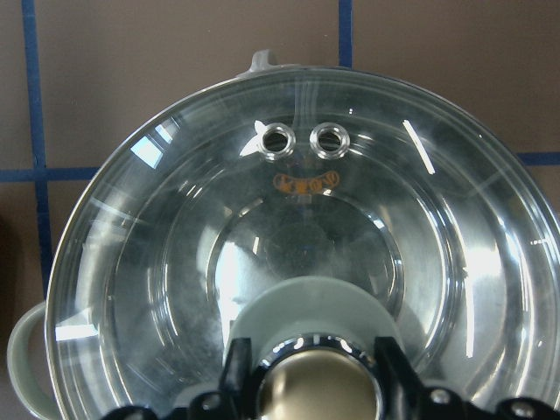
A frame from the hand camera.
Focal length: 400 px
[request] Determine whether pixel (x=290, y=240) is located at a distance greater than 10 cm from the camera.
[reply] Yes.
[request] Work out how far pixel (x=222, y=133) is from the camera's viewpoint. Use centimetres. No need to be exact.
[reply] 20 cm.
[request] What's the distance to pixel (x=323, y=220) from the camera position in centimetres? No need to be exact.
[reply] 25 cm.
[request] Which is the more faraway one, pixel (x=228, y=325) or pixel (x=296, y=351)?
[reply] Pixel (x=228, y=325).
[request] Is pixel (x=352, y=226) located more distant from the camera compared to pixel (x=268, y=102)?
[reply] Yes.
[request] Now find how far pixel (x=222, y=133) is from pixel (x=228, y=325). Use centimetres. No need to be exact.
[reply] 13 cm.
